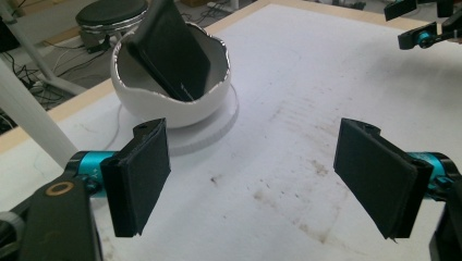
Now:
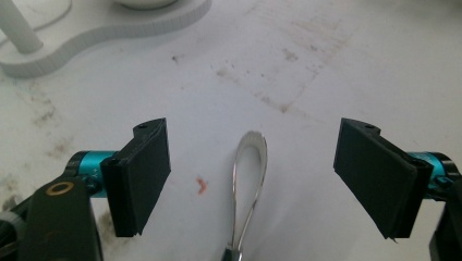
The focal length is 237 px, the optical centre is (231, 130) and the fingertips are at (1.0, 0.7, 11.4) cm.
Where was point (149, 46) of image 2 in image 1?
[189, 165]
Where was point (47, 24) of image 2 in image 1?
[100, 144]
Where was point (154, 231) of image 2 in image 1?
out of view
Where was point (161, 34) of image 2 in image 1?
[198, 150]
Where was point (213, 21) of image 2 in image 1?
[242, 130]
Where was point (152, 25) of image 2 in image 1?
[190, 145]
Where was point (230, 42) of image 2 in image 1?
[262, 156]
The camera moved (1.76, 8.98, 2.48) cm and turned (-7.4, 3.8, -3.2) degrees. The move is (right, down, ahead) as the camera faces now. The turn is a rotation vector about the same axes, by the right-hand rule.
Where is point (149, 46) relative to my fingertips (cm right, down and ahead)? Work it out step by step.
Match in image 1: (189, 165)
Lens distortion: small
With the camera's turn undone = (189, 165) rotated by (7.4, -3.8, 3.2) degrees = (172, 132)
Parallax in y = 132 - 46 = 86 px
Pixels from centre = 132 - 130 = 2 px
Depth = (focal length × move down - pixels from centre × move ahead) / parallax = (237 × 8.98 - 2 × 2.48) / 86 = (2128.26 - 4.96) / 86 = 2123.3 / 86 = 24.7 cm
Right of the camera = (x - centre x) × depth / focal length = (149 - 231) × 24.7 / 237 = -8.5 cm
Down from the camera = (y - centre y) × depth / focal length = (46 - 130) × 24.7 / 237 = -8.8 cm
Offset = (right, down, depth) - fingertips = (-8.5, -8.8, 24.7) - (1.0, 0.7, 11.4) = (-9.5, -9.5, 13.3) cm
Between the fingers? no
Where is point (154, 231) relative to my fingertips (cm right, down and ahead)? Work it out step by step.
Match in image 1: out of view, so can't triangulate
Depth ≈ 13.8 cm
Right of the camera = (x - centre x) × depth / focal length = (154 - 231) × 13.8 / 237 = -4.5 cm
Down from the camera = (y - centre y) × depth / focal length = (231 - 130) × 13.8 / 237 = 5.9 cm
Offset = (right, down, depth) - fingertips = (-4.5, 5.9, 13.8) - (1.0, 0.7, 11.4) = (-5.5, 5.2, 2.4) cm
Between the fingers? no
